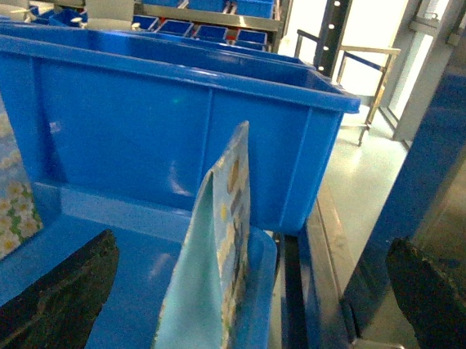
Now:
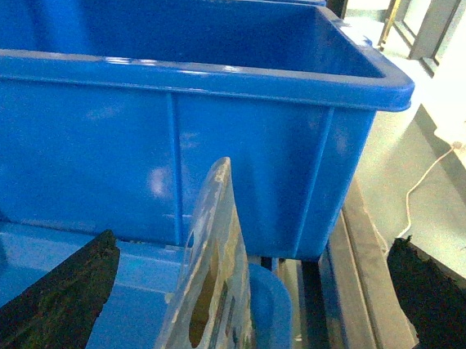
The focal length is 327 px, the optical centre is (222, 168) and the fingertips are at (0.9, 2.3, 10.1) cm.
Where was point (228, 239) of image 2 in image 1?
[244, 164]
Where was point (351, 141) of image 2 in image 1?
[323, 133]
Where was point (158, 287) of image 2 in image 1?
[174, 237]
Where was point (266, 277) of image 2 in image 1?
[259, 232]
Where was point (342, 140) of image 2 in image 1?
[317, 131]
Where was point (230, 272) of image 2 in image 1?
[242, 188]
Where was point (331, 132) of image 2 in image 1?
[310, 125]
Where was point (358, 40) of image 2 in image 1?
[333, 83]
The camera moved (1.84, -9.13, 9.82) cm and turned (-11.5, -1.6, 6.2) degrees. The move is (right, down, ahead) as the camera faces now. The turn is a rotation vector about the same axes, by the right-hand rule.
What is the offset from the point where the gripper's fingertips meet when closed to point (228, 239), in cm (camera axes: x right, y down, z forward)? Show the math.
Same point in image 1: (244, 164)
Lens distortion: small
Corrected for the turn = (244, 164) rotated by (11.5, 1.6, -6.2) degrees = (250, 94)
Parallax in y = 94 − 239 = -145 px
Pixels from centre = 94 − 168 = -74 px
Depth = (focal length × move down − pixels from centre × move ahead) ÷ parallax = (327 × (-9.13) − (-74) × 9.82) ÷ (-145) = (-2985.51 − (-726.68)) ÷ (-145) = -2258.83 ÷ (-145) = 15.6 cm
Right of the camera = (x − centre x) × depth ÷ focal length = (228 − 222) × 15.6 ÷ 327 = 0.3 cm
Down from the camera = (y − centre y) × depth ÷ focal length = (239 − 168) × 15.6 ÷ 327 = 3.4 cm
Offset = (right, down, depth) − fingertips = (0.3, 3.4, 15.6) − (0.9, 2.3, 10.1) = (-0.6, 1.1, 5.5) cm
Would closing now pinch that exact spot? no
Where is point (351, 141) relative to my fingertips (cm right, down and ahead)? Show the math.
Same point in image 1: (323, 133)
Lens distortion: small
Corrected for the turn = (323, 133) rotated by (11.5, 1.6, -6.2) degrees = (330, 52)
Parallax in y = 52 − 141 = -89 px
Pixels from centre = 52 − 168 = -116 px
Depth = (focal length × move down − pixels from centre × move ahead) ÷ parallax = (327 × (-9.13) − (-116) × 9.82) ÷ (-89) = (-2985.51 − (-1139.12)) ÷ (-89) = -1846.39 ÷ (-89) = 20.7 cm
Right of the camera = (x − centre x) × depth ÷ focal length = (351 − 222) × 20.7 ÷ 327 = 8.2 cm
Down from the camera = (y − centre y) × depth ÷ focal length = (141 − 168) × 20.7 ÷ 327 = -1.7 cm
Offset = (right, down, depth) − fingertips = (8.2, -1.7, 20.7) − (0.9, 2.3, 10.1) = (7.3, -4.0, 10.6) cm
Would closing now pinch that exact spot? no
